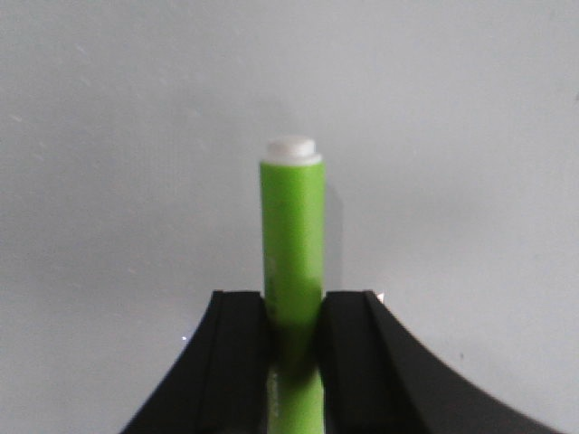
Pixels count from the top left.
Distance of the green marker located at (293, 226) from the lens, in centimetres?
9.4 cm
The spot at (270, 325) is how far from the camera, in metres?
0.105 m
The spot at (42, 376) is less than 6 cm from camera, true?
nope
